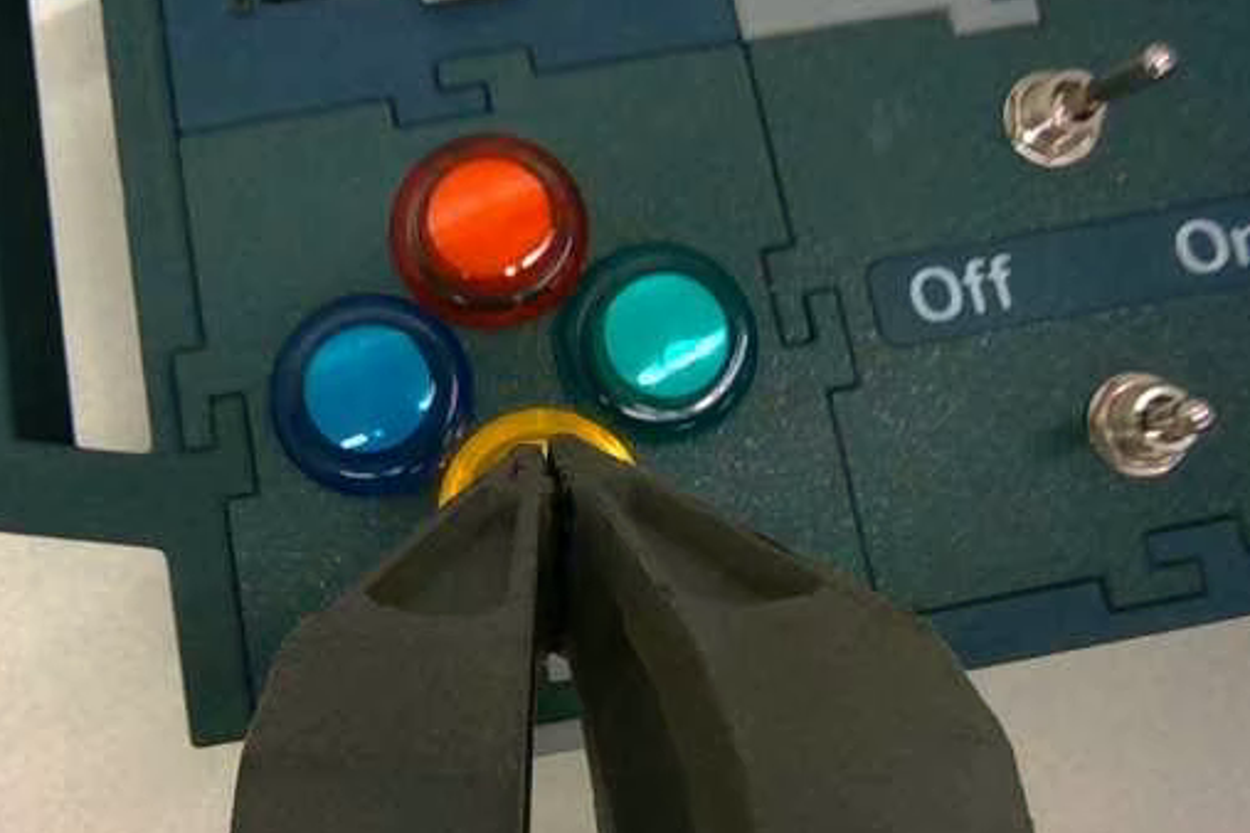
**Would a leftward swipe starting at the blue button at [366, 388], as seen by the camera, head toward the teal button at [657, 336]?**
no

**To drag a cursor across this photo from the blue button at [366, 388] to the teal button at [657, 336], which way would you move the mouse, left or right?**
right

